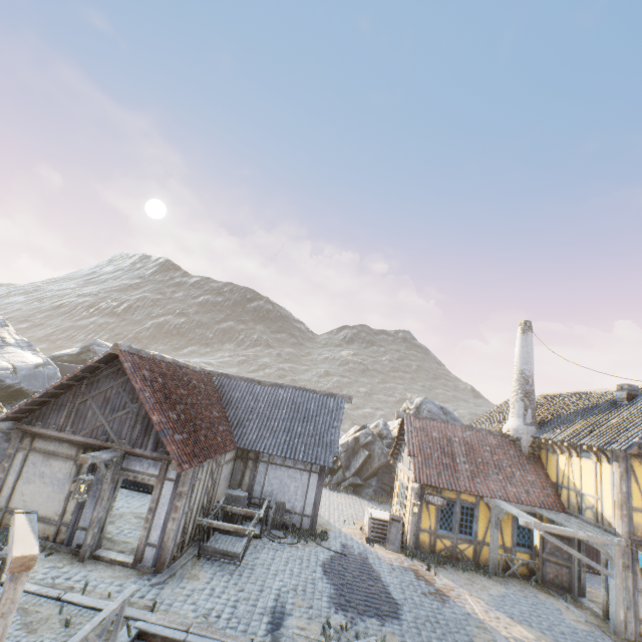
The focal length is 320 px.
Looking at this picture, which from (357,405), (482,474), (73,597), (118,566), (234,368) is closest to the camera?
(73,597)

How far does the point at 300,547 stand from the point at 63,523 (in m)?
7.96

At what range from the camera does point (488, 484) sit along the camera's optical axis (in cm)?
1459

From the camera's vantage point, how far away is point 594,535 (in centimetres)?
1126

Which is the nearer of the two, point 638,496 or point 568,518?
point 638,496

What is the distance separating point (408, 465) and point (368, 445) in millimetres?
8248

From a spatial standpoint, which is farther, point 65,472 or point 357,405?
point 357,405

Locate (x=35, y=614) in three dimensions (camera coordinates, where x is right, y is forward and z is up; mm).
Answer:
(-6137, 6902, -6309)

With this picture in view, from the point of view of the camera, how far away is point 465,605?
10.6 m

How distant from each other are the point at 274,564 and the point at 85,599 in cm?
542

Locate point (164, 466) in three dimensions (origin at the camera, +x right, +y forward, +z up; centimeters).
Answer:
(-477, 976, -444)

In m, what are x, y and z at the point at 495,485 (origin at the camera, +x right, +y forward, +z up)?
(7.92, 14.61, -7.46)

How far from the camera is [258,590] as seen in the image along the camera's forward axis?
9258 mm

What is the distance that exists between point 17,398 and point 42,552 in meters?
14.1

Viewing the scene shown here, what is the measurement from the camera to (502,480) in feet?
48.6

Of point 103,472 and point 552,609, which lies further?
point 552,609

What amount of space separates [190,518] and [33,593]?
3842 millimetres

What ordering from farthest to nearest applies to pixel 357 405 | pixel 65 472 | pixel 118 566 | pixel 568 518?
pixel 357 405
pixel 568 518
pixel 65 472
pixel 118 566

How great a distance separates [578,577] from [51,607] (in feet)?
57.6

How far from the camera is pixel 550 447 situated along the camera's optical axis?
1529 centimetres

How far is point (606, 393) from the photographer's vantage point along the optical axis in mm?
15875

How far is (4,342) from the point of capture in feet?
69.4

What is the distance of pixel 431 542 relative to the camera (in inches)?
551
